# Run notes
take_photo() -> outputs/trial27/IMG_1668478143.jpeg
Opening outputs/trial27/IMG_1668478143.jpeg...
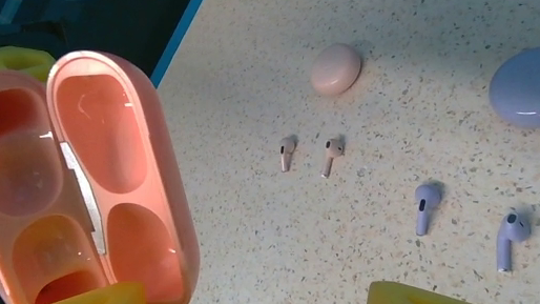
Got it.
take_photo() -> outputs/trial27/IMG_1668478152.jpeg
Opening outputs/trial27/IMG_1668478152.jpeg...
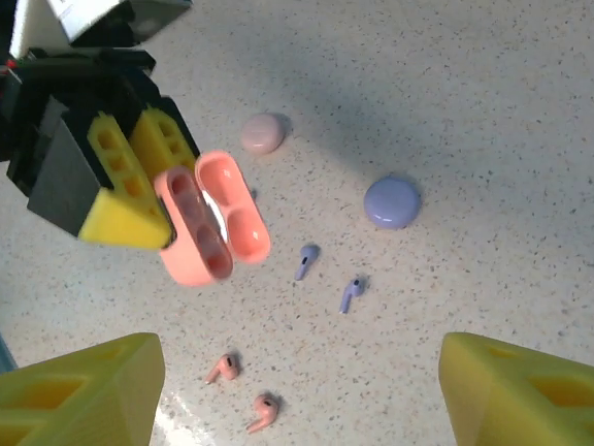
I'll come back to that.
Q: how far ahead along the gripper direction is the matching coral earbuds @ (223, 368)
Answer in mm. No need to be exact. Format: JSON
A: {"result_mm": 180}
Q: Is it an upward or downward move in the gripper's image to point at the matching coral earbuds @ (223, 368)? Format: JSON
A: {"result": "down"}
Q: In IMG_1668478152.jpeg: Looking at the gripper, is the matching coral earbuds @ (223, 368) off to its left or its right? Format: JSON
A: {"result": "left"}
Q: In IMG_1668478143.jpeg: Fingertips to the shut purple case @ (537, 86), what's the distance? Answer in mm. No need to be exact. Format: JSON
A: {"result_mm": 223}
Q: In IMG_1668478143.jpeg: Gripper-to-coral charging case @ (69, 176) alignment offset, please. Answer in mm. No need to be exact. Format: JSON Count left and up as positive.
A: {"left_mm": 42, "up_mm": 25}
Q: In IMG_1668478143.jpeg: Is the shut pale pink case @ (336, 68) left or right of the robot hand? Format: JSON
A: {"result": "right"}
